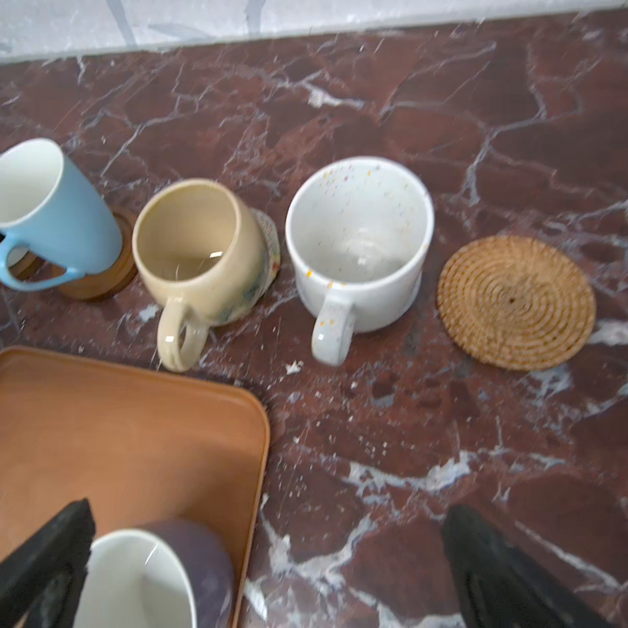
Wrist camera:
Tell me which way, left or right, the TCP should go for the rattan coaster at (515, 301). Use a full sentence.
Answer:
Compared with the jaws, the rattan coaster at (515, 301) is off to the right.
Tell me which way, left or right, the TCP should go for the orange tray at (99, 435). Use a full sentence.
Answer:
Compared with the jaws, the orange tray at (99, 435) is off to the left.
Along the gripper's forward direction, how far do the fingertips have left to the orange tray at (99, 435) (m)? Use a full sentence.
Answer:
The approach depth from the fingertips to the orange tray at (99, 435) is about 0.181 m.
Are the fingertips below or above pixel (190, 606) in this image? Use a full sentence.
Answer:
In the image, the fingertips are above pixel (190, 606).
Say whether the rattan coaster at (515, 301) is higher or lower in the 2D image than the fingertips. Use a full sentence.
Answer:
In the 2D image, the rattan coaster at (515, 301) appears higher than the fingertips.
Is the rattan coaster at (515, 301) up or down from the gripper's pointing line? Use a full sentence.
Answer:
In gripper coordinates, the vertical direction toward the rattan coaster at (515, 301) is down.
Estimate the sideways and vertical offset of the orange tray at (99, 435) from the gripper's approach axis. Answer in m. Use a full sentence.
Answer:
In the gripper's frame, pointing the fingers straight at the orange tray at (99, 435) calls for a shift of 0.144 m to the left and 0.146 m down.
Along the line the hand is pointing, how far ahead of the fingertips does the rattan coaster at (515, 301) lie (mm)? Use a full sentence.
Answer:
The gripper's remaining advance to be level with the rattan coaster at (515, 301) is 187 mm.
